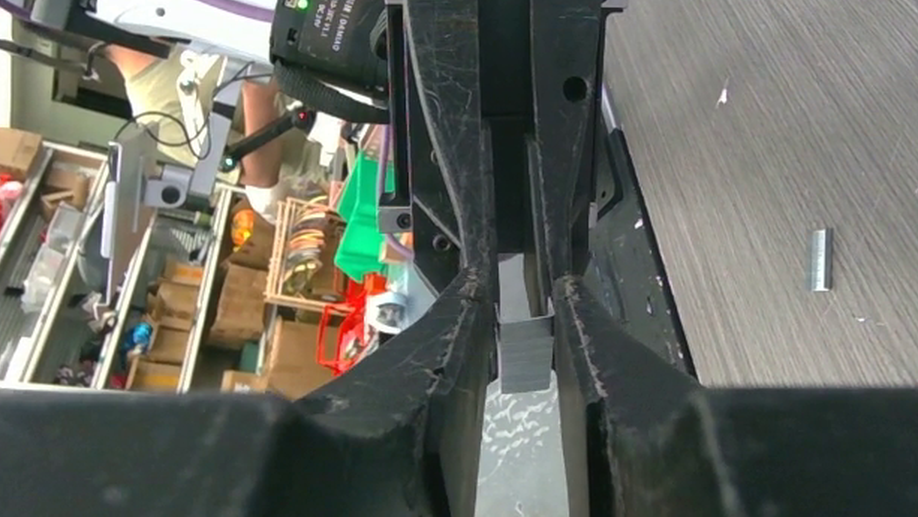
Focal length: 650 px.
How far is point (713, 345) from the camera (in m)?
0.413
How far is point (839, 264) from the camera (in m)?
0.350
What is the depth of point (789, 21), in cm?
42.4
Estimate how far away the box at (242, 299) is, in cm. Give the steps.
Real size ~ 45.8 cm
Edge pixels: (231, 348), (250, 268)
Size in the image = sqrt((250 - 231)**2 + (348 - 268)**2) = 82 px
Depth = focal length * real size / size in the image = 650 * 45.8 / 82 = 363.0 cm
